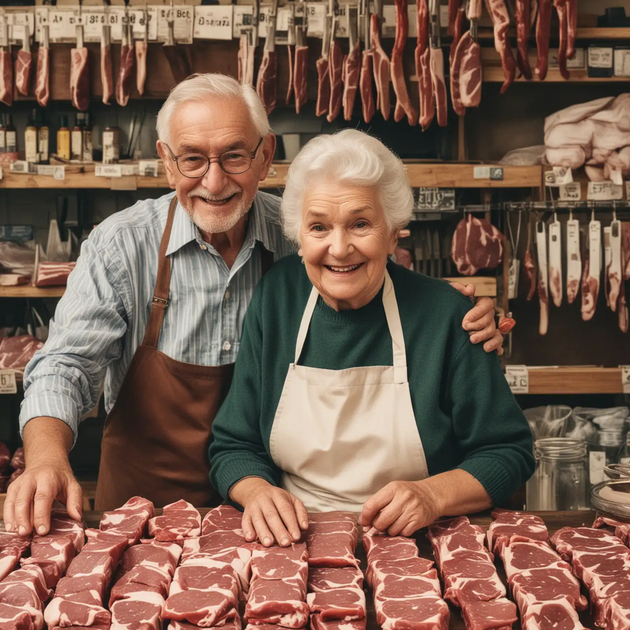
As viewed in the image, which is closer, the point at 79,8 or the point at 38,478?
the point at 38,478

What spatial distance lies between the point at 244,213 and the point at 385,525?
1.13 meters

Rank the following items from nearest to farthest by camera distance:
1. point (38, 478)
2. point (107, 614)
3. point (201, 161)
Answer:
point (107, 614)
point (38, 478)
point (201, 161)

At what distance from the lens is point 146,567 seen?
1.87 m

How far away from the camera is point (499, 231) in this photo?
4512 millimetres

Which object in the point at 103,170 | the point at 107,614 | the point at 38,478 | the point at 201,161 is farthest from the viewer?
the point at 103,170

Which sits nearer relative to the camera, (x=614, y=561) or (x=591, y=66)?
(x=614, y=561)

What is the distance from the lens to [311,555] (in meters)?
1.93

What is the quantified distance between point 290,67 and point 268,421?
2.76 metres

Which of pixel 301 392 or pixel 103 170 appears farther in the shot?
pixel 103 170

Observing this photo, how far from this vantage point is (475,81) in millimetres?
4442

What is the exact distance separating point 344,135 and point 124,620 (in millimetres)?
1394

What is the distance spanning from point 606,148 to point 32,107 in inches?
138

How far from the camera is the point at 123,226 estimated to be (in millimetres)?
2678

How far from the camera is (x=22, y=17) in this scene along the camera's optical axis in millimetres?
4601

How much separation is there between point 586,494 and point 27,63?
12.7 ft

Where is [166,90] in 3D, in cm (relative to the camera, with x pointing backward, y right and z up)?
(-467, -86, 130)

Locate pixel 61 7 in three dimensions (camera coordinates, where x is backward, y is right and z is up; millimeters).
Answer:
(-4612, -1455, 1764)

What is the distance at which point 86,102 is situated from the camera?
15.2 feet

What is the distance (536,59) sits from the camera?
14.9 feet

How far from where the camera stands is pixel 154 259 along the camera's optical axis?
2691 mm

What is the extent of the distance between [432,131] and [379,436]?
3237mm

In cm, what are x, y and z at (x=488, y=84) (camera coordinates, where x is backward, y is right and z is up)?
(-516, 111, 147)
